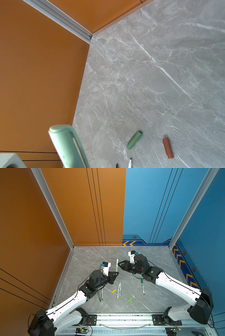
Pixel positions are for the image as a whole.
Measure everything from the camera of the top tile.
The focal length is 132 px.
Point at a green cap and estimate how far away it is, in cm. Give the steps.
Position in the image: (135, 140)
Opposite edges: (127, 148), (141, 131)
Size in pixels = sqrt((141 - 127)^2 + (148 - 131)^2) = 22 px
Real size: about 5.9 cm
Depth = focal length * real size / size in pixels = 132 * 5.9 / 22 = 35.4 cm
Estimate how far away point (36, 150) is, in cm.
62.2
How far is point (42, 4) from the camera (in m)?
0.600
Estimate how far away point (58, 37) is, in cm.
66.6
